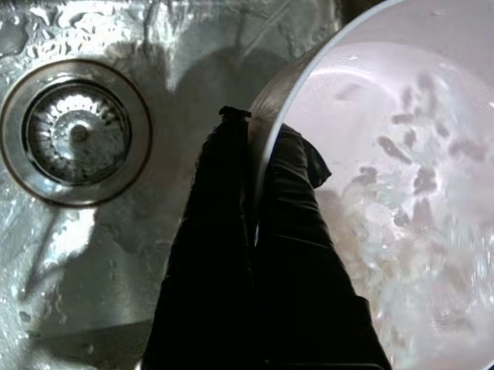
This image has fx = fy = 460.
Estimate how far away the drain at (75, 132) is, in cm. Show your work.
True size ≈ 11.8 cm
Endpoints: (75, 60), (75, 205)
Size in pixels = 205 - 60 = 145 px
Distance = focal length * true size / size in pixels = 460 * 11.8 / 145 = 37.4 cm
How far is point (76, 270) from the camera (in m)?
0.37
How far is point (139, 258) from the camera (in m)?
0.38
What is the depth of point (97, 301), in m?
0.37
